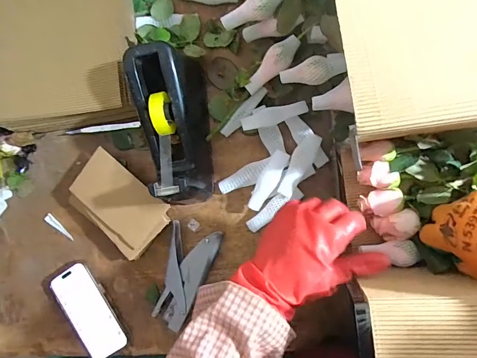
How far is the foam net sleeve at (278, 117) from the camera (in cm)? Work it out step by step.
Endpoints: (241, 124), (307, 106)
Actual size ~ 8.9 cm
Apparent size = sqrt((307 - 241)**2 + (124 - 106)**2) = 68 px
Focal length ~ 350 px
Distance from the camera = focal length * actual size / apparent size = 350 * 8.9 / 68 = 45.8 cm
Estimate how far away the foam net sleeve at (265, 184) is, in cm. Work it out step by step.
Endpoints: (283, 151), (253, 210)
Actual size ~ 8.8 cm
Apparent size = sqrt((283 - 253)**2 + (210 - 151)**2) = 66 px
Distance from the camera = focal length * actual size / apparent size = 350 * 8.8 / 66 = 46.7 cm
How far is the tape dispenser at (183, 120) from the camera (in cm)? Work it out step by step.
Endpoints: (157, 41), (192, 203)
Actual size ~ 21.9 cm
Apparent size = sqrt((192 - 157)**2 + (203 - 41)**2) = 166 px
Distance from the camera = focal length * actual size / apparent size = 350 * 21.9 / 166 = 46.2 cm
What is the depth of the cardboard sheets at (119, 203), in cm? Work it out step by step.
Endpoints: (80, 172), (155, 237)
Actual size ~ 14.8 cm
Apparent size = sqrt((155 - 80)**2 + (237 - 172)**2) = 99 px
Distance from the camera = focal length * actual size / apparent size = 350 * 14.8 / 99 = 52.3 cm
